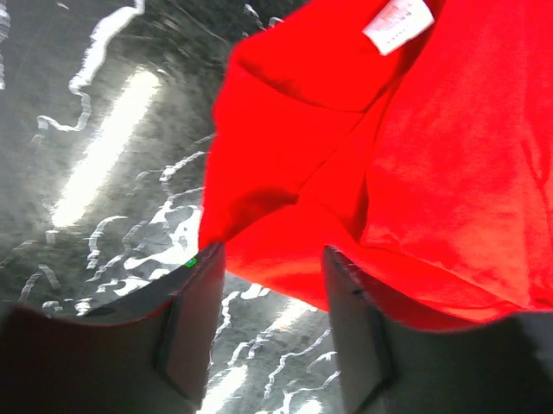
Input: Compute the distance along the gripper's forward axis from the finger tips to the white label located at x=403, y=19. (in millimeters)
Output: 83 mm
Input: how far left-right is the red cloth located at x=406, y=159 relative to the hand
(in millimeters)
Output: 66 mm to the right
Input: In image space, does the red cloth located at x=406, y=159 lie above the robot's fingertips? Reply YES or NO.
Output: YES
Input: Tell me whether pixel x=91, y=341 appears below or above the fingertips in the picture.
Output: Below
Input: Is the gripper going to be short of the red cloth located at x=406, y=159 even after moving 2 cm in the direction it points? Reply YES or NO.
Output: YES
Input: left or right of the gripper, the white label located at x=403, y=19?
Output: Right
